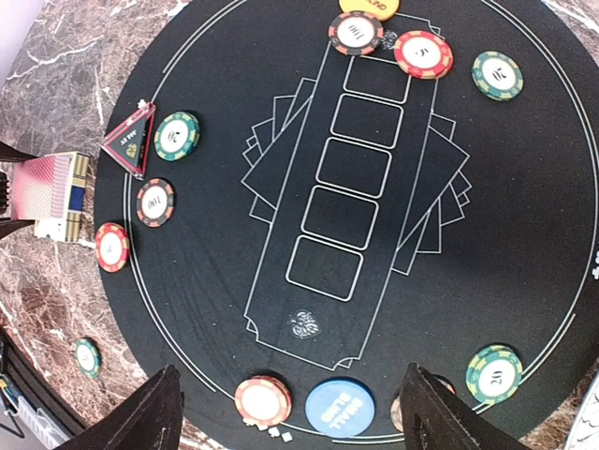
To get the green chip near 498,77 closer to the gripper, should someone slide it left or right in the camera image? left
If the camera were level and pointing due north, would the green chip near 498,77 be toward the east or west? east
